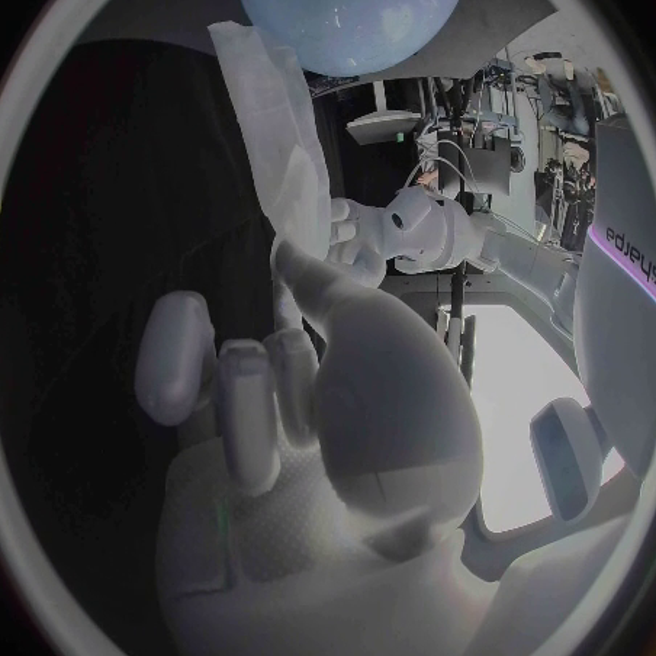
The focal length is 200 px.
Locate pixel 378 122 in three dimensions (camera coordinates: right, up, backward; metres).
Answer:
(0.402, 1.298, -1.187)

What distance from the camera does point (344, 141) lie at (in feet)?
6.829

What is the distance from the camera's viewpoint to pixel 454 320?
0.582 metres

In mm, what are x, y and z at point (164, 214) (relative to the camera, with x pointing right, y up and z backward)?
(-453, 251, -391)

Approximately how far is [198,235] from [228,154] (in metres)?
0.306

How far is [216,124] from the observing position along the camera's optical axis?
0.492m

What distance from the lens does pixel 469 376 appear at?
1.563ft

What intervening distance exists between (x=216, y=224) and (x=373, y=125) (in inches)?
58.14

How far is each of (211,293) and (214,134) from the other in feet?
1.551

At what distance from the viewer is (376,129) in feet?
4.616

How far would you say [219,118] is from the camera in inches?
19.56

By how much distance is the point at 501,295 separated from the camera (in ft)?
7.128

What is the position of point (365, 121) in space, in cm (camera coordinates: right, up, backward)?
(29.4, 128.7, -117.6)

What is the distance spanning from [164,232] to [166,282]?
11.2 cm

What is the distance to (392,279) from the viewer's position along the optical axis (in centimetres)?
300.3

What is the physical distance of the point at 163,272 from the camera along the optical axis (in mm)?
411
